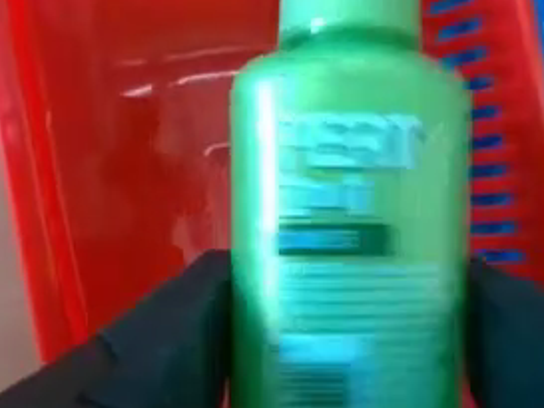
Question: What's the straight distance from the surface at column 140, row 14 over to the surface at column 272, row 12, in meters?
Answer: 0.037 meters.

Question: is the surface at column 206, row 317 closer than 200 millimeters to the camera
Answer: Yes.

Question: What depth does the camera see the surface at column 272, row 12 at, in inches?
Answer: 7.0 inches.

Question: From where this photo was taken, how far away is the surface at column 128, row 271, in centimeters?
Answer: 15.8 centimeters.

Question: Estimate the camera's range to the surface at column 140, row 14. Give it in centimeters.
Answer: 16.1 centimeters.

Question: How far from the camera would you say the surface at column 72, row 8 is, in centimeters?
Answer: 15.3 centimeters.

